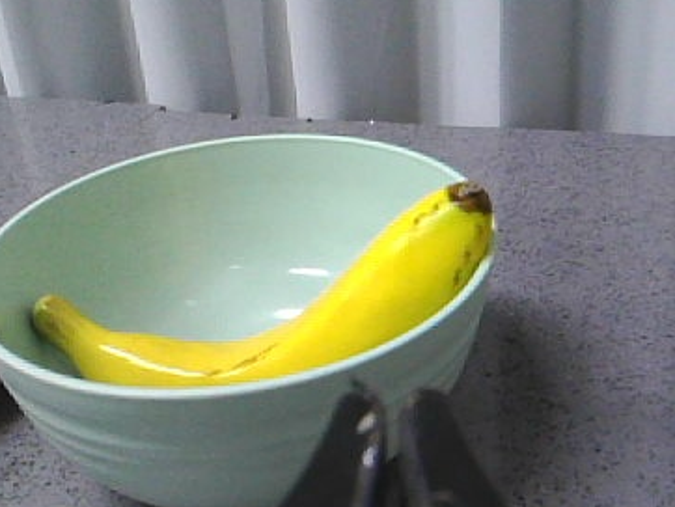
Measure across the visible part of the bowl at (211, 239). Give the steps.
Physical size ≈ 19.0 cm
Edges: (39, 433), (438, 161)
Size in the image = √((438 − 39)² + (433 − 161)²) = 483 px
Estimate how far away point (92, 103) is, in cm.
78.4
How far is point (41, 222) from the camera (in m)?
0.380
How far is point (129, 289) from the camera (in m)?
0.412
